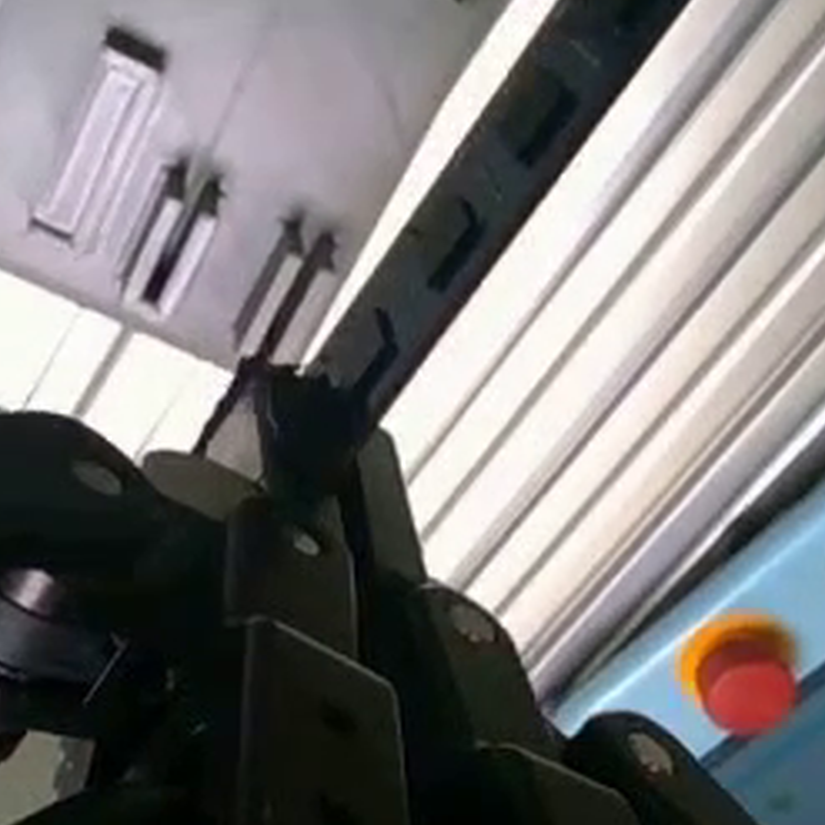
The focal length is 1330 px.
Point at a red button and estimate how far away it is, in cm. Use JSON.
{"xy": [746, 679], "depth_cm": 40.4}
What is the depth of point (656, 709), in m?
0.432
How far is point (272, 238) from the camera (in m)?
0.375
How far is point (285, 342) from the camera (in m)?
0.376
